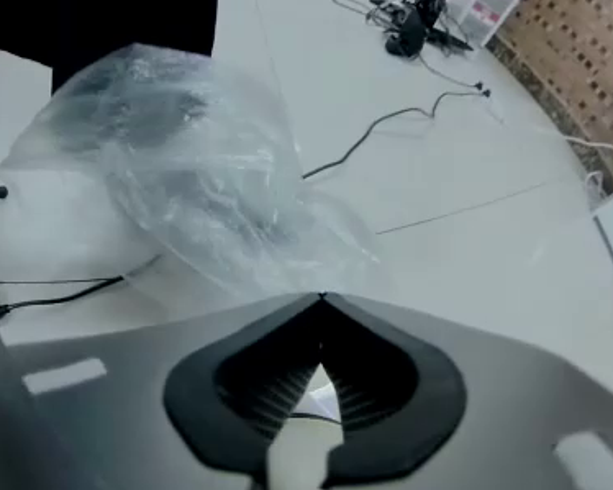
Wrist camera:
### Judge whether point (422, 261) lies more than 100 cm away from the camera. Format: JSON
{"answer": false}

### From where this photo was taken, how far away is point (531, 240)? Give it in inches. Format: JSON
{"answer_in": 20.4}

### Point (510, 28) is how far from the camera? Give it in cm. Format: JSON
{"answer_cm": 86.5}

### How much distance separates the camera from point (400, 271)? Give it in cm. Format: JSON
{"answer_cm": 40.9}

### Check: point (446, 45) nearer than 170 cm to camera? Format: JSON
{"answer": true}

